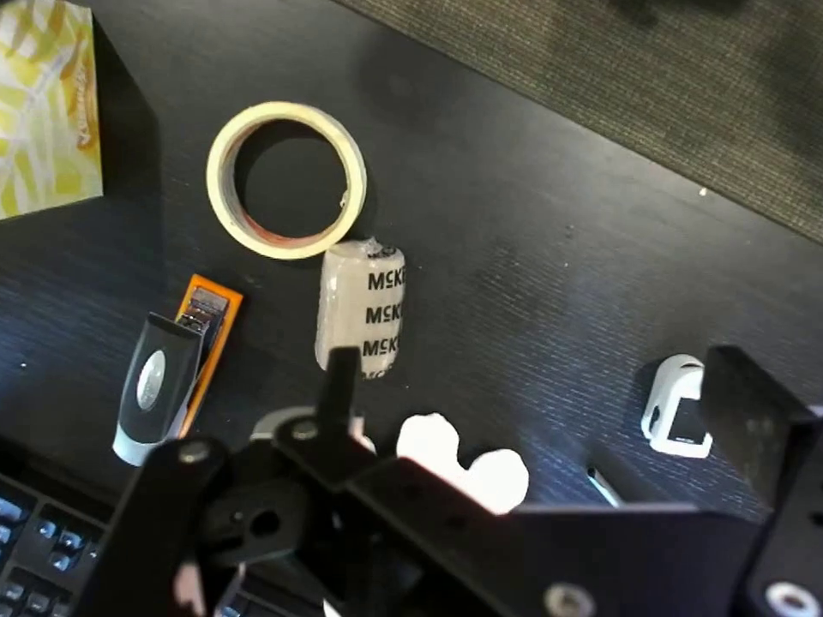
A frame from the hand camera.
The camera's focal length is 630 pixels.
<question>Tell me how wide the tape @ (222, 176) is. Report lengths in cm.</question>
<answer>The span of the tape @ (222, 176) from edge to edge is 9.4 centimetres.</answer>
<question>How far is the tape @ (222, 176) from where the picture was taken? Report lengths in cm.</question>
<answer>The tape @ (222, 176) lies at roughly 37.9 centimetres from the camera.</answer>
